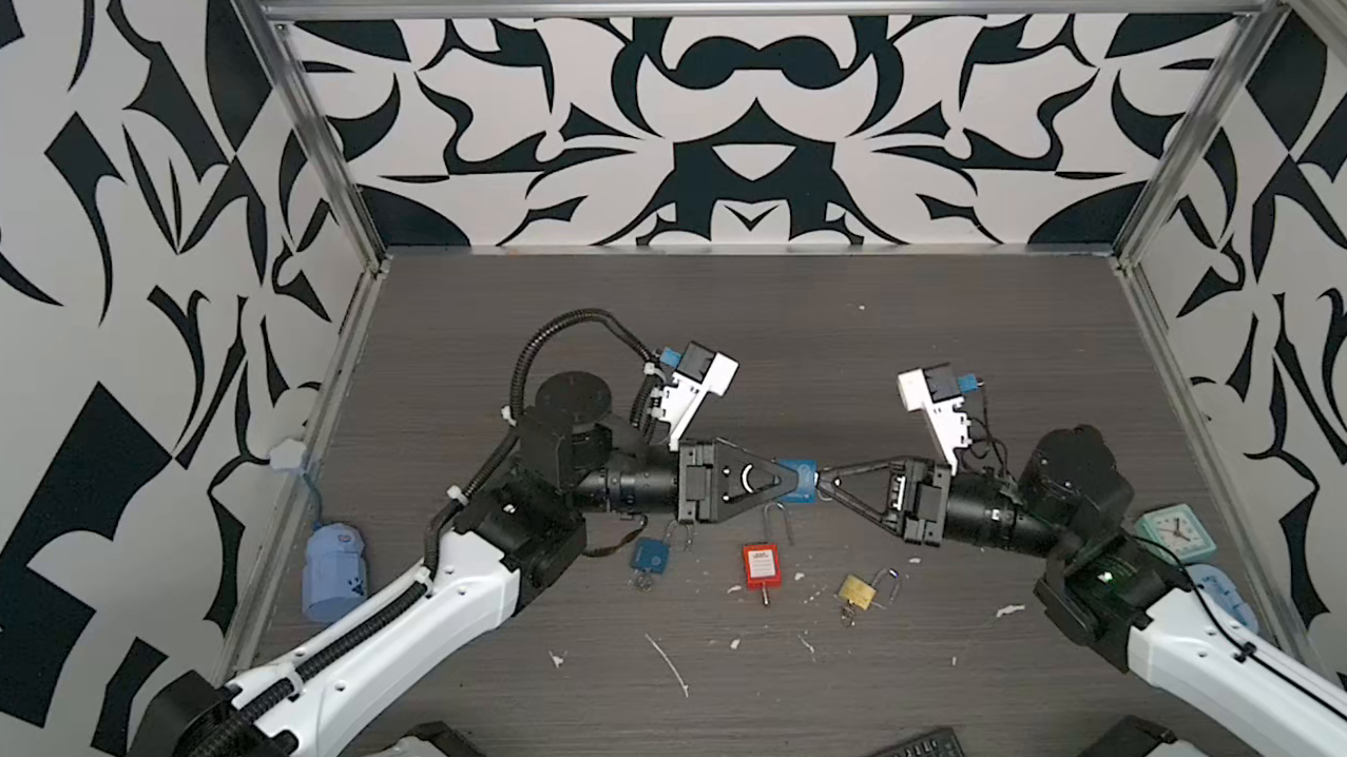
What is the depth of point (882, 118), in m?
1.12
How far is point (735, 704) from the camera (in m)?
0.83
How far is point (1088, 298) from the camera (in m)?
1.23
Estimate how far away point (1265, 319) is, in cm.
99.2
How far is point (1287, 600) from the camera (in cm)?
94.7
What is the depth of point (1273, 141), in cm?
97.0
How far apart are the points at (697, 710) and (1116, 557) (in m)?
0.45
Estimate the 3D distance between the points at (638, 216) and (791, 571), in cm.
59.9
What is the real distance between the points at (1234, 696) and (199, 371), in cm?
98.6
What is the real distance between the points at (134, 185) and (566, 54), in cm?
50.2
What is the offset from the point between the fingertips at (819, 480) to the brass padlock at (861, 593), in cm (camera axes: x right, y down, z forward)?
7.6, 16.6, 22.0
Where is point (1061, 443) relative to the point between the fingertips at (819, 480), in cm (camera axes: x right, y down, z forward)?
16.6, -4.4, -9.2
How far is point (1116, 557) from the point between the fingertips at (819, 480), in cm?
23.2
